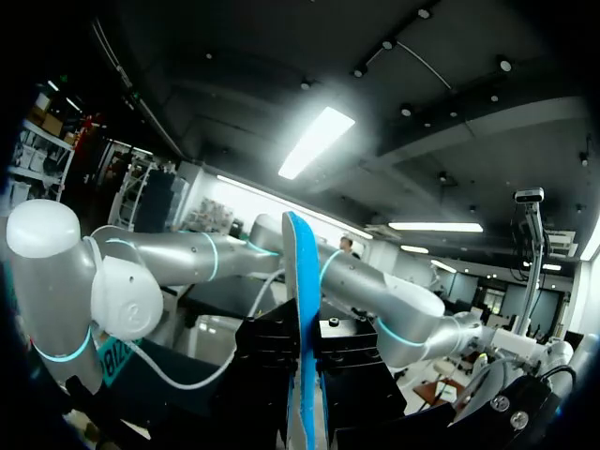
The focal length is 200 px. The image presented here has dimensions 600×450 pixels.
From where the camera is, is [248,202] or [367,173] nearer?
[367,173]

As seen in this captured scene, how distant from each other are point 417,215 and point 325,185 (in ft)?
7.432

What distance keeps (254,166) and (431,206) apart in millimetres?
4158

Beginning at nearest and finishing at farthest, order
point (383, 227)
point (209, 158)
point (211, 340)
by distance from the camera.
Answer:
point (211, 340), point (209, 158), point (383, 227)

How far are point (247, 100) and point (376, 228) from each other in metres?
4.373

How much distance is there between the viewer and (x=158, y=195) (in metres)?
1.459

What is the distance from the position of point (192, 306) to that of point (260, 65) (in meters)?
2.623

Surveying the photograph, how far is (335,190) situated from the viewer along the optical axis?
4.661 meters

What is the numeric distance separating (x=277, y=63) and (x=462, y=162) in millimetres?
2767

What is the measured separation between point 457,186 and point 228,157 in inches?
198.32

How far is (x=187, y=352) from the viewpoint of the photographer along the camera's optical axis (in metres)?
1.064

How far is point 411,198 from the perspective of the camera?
3.551 meters

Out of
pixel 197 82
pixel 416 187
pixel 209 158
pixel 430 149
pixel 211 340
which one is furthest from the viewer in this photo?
pixel 209 158

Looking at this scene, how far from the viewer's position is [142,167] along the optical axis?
3.110m

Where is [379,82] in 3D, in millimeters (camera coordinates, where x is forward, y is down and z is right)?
(1550, -1562, 778)

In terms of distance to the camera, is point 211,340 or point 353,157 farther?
point 353,157

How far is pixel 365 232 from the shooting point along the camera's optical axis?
5348mm

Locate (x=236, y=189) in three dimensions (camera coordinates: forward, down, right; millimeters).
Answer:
(4953, -1066, -1813)

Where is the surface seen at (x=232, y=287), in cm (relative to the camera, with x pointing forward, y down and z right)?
(177.9, 55.4, -70.1)

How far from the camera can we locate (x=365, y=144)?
2.684 meters

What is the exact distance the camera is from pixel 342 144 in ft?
9.433

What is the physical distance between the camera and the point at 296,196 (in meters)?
4.941

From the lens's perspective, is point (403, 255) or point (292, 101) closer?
point (292, 101)
